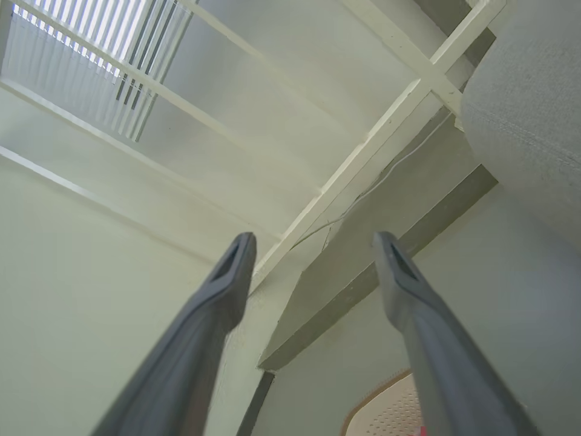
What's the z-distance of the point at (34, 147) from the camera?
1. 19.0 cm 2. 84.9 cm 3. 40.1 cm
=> 2
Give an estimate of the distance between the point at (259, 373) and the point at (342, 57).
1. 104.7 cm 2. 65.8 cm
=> 1
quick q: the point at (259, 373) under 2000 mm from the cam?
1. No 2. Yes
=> 2
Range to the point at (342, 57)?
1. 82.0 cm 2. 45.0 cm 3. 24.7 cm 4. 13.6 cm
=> 1
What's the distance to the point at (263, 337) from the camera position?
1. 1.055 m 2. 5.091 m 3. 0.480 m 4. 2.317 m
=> 1
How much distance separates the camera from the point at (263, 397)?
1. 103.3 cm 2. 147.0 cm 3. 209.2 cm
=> 1
